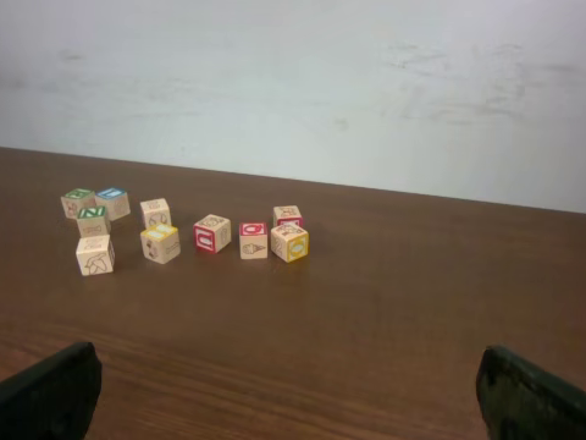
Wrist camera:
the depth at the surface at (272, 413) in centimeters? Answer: 27.7
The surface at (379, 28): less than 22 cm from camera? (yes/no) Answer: no
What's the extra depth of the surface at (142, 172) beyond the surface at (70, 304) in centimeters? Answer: 29.0
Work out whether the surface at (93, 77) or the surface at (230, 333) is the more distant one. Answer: surface at (93, 77)
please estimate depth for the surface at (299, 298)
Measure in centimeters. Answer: 38.6
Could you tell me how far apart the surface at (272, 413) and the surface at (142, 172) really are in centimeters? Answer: 49.7
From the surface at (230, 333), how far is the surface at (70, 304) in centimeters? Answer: 15.8
